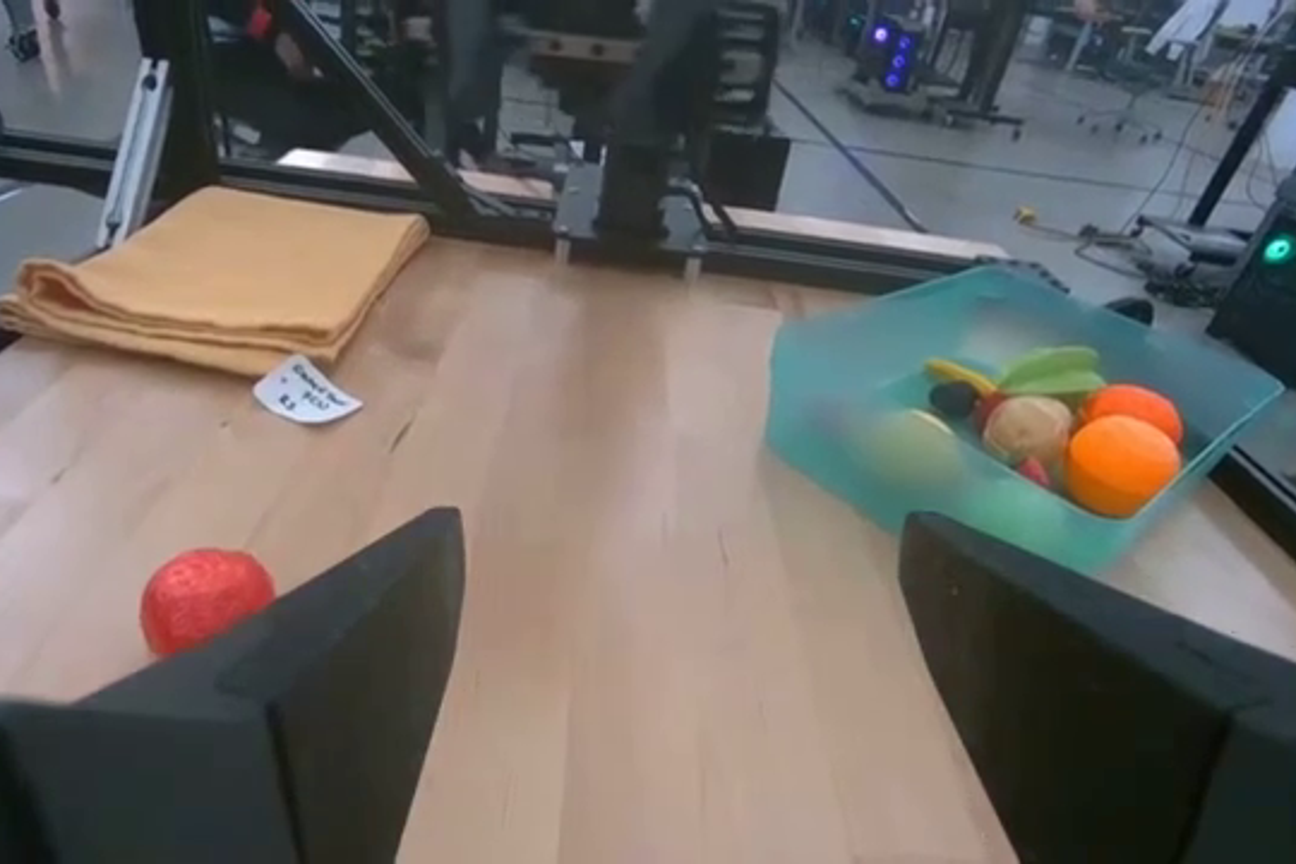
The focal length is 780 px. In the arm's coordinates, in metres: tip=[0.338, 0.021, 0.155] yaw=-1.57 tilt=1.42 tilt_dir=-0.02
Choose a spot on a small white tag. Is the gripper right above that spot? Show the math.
Small white tag: at (301, 397)
Where the gripper would land: below the image
Gap right in the image ~ -0.151 m
Gap up in the image ~ 0.284 m
Image right, in the arm's axes = (cos(yaw), sin(yaw)) = (cos(-1.57), sin(-1.57)) = (0.001, -1.000)
Image up, in the arm's axes = (-sin(yaw), cos(yaw)) = (1.000, 0.001)
Move = gap right * image right + gap up * image up = -0.151 * (0.001, -1.000) + 0.284 * (1.000, 0.001) = (0.284, 0.151) m
Goal = tip + move = (0.338, 0.021) + (0.284, 0.151) = (0.622, 0.172) m
Length of the move = sqrt(0.284**2 + 0.151**2) = 0.322 m
Lined up (within 0.02 m)? 0.322 >= 0.02, so no
